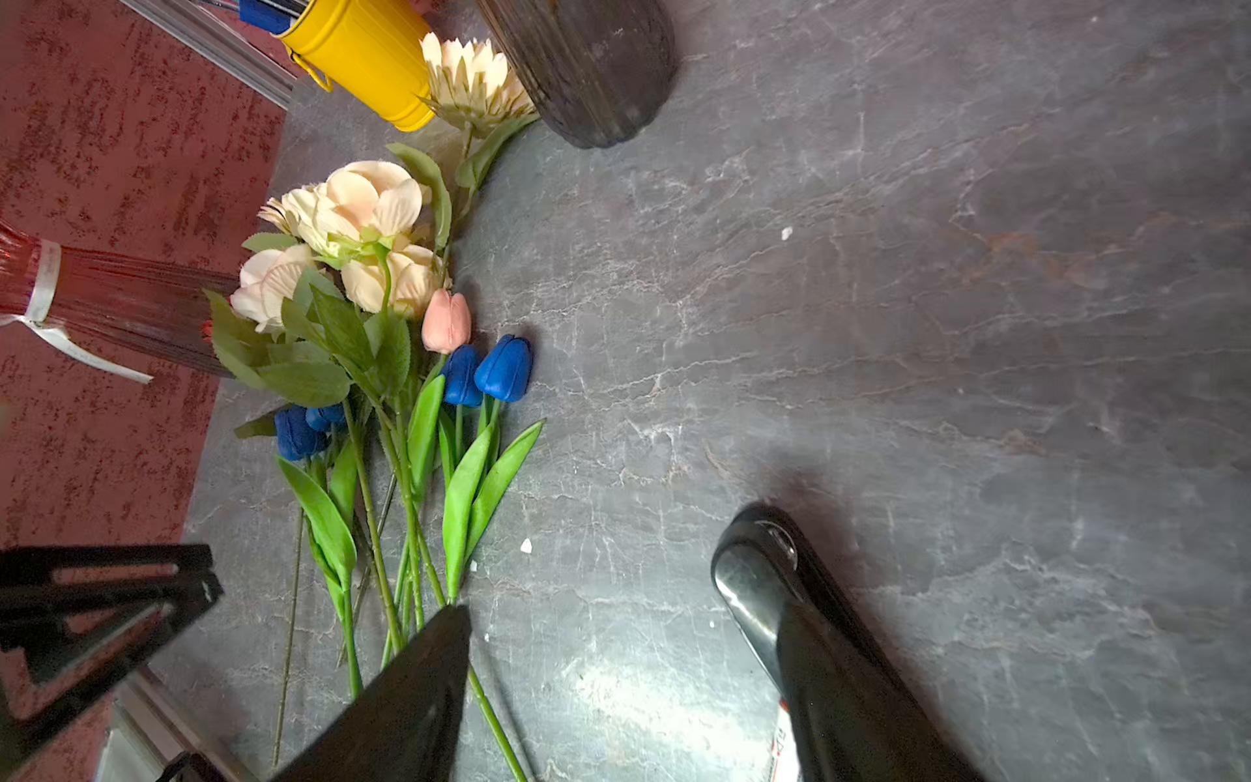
### how wide the pink tulip near (445, 327) is?
Approximately 3 centimetres

### distance from camera to the pink tulip near (445, 327)?
Approximately 33 centimetres

